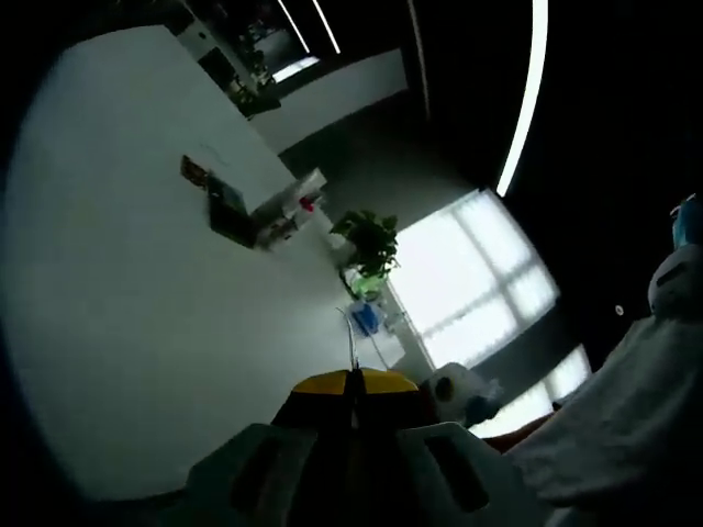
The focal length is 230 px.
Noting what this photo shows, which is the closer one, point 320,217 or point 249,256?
point 249,256

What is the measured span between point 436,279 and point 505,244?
0.98m

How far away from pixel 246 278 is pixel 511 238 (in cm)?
289.0

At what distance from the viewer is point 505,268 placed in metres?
2.28

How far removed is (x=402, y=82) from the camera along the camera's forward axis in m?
2.43

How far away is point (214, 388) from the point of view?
0.18 meters

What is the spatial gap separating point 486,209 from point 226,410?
3.09 meters

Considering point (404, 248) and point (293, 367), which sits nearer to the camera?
point (293, 367)

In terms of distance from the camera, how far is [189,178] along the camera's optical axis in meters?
0.29

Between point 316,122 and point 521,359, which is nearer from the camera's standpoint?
point 521,359

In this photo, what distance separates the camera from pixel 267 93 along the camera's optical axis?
2.23 m

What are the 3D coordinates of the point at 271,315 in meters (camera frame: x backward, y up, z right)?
(-0.362, -0.086, -0.139)

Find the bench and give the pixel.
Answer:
(121, 309)

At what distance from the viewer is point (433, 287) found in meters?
2.46

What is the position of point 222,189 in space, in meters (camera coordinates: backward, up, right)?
(-0.385, 0.145, -0.260)

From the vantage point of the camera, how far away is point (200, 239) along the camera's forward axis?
0.893 feet

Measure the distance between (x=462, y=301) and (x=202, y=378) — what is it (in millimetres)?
2539

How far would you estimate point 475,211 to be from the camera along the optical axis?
8.516ft
